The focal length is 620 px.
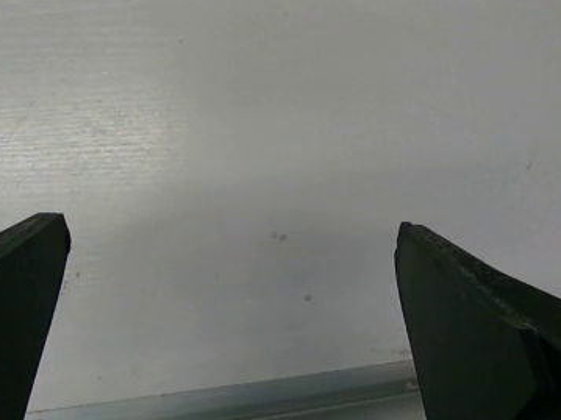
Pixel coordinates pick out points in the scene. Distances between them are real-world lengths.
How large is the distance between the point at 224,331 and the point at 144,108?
135 millimetres

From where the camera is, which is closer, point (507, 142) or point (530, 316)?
point (530, 316)

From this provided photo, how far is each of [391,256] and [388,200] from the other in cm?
3.4

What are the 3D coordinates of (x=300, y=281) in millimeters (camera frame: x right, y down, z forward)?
(11, 41, 364)

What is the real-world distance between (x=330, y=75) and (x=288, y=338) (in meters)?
0.16

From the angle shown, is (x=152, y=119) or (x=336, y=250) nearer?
(x=152, y=119)

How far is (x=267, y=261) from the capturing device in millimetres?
359

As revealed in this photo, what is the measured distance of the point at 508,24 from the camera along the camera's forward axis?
0.38 metres

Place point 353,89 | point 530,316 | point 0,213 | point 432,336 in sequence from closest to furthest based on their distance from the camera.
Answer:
point 530,316 → point 432,336 → point 0,213 → point 353,89

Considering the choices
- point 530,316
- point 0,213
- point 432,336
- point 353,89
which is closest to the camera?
point 530,316

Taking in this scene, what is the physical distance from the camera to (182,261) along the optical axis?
1.147 feet

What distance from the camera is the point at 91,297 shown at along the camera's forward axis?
34.1cm

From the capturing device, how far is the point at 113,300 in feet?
1.13

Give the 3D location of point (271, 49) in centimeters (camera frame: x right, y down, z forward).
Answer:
(-0.6, -9.4, 35.2)

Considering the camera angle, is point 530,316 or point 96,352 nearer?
point 530,316

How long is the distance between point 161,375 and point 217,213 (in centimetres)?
9.7

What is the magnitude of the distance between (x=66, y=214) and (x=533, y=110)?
0.946 feet

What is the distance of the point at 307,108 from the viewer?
35.8cm

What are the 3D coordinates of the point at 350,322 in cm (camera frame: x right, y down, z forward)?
(4.1, 6.6, 37.1)

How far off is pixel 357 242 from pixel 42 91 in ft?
0.66

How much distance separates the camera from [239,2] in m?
0.35

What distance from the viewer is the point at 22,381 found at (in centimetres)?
12.6

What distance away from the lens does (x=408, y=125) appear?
371 mm
